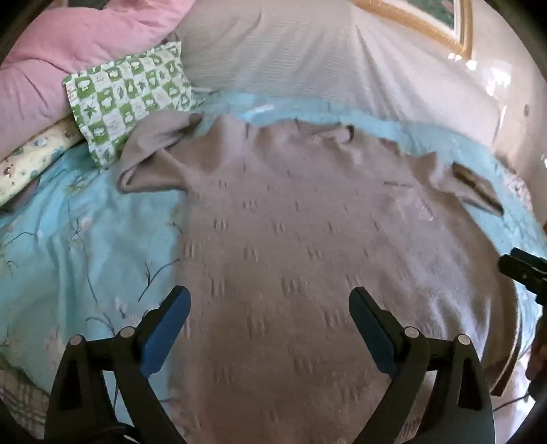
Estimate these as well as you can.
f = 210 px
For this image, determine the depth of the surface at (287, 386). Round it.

Estimated at 5in.

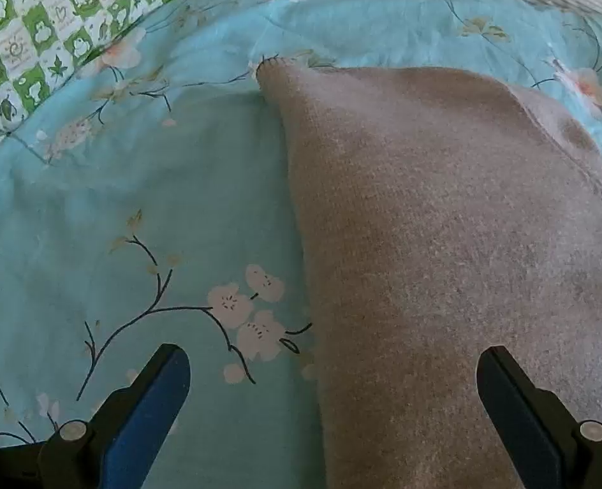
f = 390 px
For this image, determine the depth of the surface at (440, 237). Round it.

Estimated at 7in.

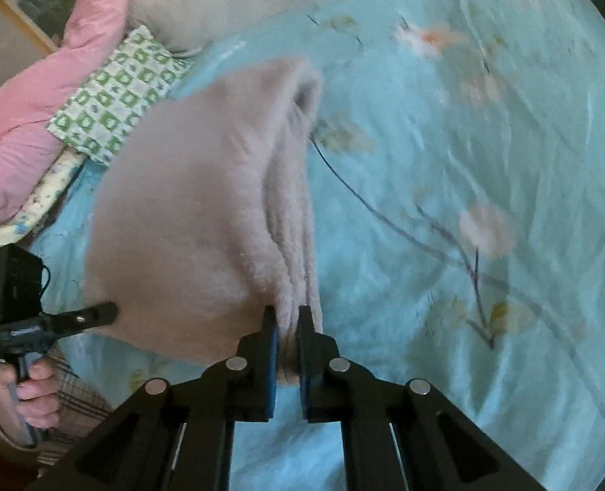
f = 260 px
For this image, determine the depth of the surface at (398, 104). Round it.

Estimated at 7in.

